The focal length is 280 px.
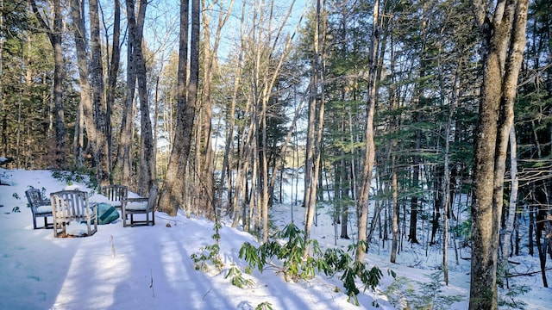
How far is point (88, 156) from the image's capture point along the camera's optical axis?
686 inches

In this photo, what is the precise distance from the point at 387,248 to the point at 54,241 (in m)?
15.0

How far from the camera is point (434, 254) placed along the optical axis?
1352 cm

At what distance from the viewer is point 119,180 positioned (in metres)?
12.2

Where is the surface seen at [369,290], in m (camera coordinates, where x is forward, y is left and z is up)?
(5.32, -1.80, -2.62)

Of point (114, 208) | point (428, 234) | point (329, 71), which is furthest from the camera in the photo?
point (428, 234)

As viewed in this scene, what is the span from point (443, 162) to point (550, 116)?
12.2ft

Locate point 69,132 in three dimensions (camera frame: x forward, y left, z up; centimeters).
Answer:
(2303, 1724, 191)

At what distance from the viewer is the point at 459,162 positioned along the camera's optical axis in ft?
36.9

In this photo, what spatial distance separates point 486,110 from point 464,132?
891 centimetres

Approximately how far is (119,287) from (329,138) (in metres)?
13.5

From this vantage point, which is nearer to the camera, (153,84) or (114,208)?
(114,208)

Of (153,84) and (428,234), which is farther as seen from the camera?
(153,84)

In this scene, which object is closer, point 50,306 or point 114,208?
point 50,306

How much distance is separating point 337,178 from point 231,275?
13798 millimetres

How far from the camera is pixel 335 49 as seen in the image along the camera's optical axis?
1203 centimetres

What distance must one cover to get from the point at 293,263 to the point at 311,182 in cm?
450

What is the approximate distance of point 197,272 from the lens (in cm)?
393

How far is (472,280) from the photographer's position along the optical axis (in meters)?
4.57

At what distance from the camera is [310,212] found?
769 cm

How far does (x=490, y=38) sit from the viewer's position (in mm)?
4625

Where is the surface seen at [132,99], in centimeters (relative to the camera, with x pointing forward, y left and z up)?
(1094, 569, 220)

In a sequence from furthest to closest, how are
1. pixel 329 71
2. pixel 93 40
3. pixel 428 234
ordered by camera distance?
pixel 428 234
pixel 329 71
pixel 93 40
